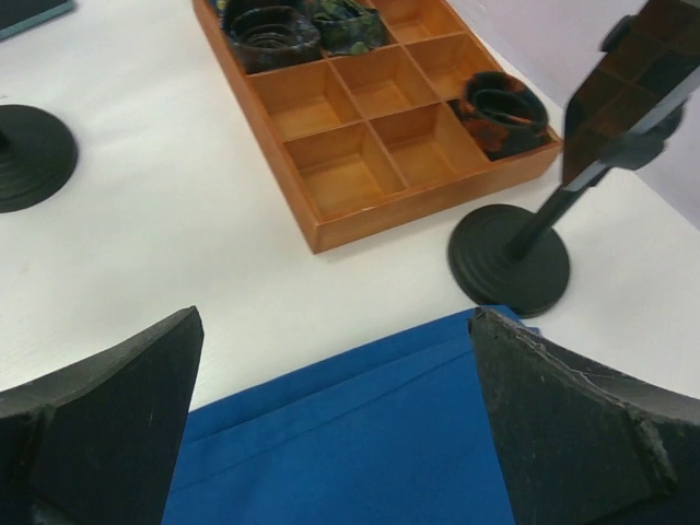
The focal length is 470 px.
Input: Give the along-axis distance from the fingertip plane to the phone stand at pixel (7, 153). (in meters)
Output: About 0.245 meters along the axis.
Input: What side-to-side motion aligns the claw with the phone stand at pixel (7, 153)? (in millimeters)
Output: Approximately 284 millimeters left.
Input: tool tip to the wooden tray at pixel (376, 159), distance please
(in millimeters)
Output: About 309 millimeters.
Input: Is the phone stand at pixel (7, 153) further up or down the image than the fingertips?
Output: The phone stand at pixel (7, 153) is further up in the image.
